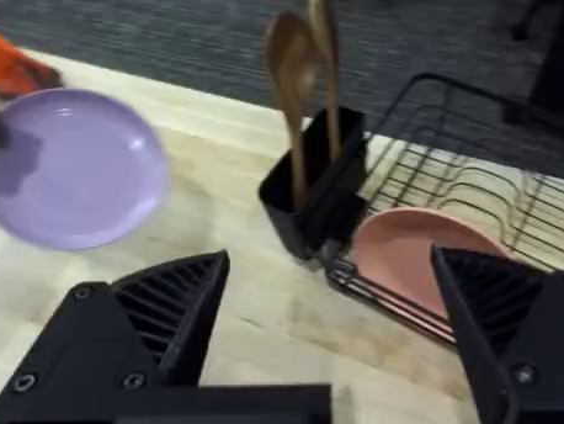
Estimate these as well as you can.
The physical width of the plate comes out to 16 centimetres.
